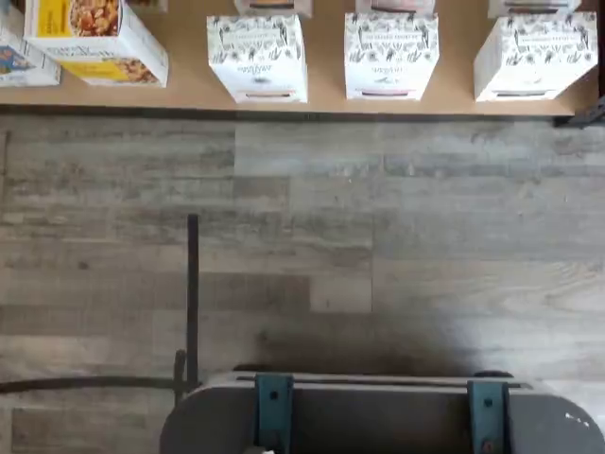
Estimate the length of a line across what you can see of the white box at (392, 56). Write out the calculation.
Physical size ≈ 12.1 cm
Edge pixels: (344, 56), (438, 56)
Size in the image = 438 - 344 = 94 px
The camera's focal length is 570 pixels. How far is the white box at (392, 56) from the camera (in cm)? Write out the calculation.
Distance = focal length × physical size / size in the image = 570 × 12.1 / 94 = 73.4 cm
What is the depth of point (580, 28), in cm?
72.1
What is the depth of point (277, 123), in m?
1.013
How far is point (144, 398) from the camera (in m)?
0.999
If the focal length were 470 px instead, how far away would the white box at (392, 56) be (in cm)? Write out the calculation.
Distance = focal length × physical size / size in the image = 470 × 12.1 / 94 = 60.5 cm
